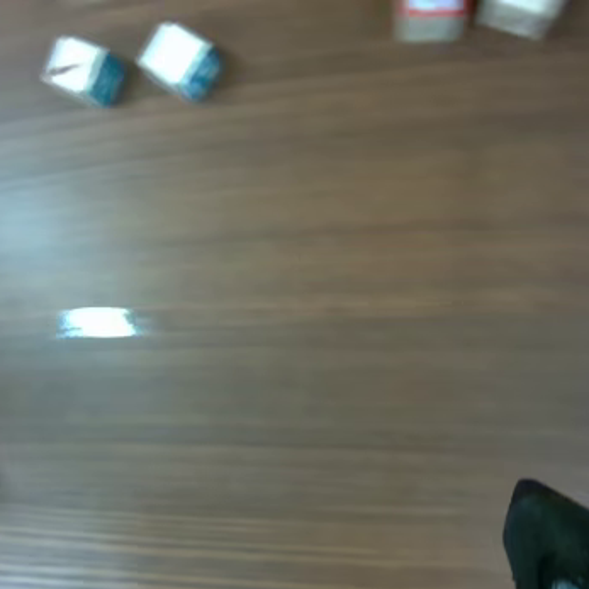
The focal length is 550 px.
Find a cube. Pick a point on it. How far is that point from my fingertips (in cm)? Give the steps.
Where the fingertips would meet: at (239, 506), depth ~ 9.5 cm
Cube: at (180, 61), depth ~ 33.6 cm
Ahead = object depth - fingertip depth = 33.6 - 9.5 = 24.1 cm
Right of the fingertips ~ -3.7 cm
Down from the fingertips ~ -18.3 cm
Total distance = sqrt(ahead**2 + right**2 + down**2) = sqrt(24.1**2 + (-3.7)**2 + (-18.3)**2) = 30.5 cm
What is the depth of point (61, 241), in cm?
38.4
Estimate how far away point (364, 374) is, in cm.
34.1
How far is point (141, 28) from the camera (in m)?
0.372
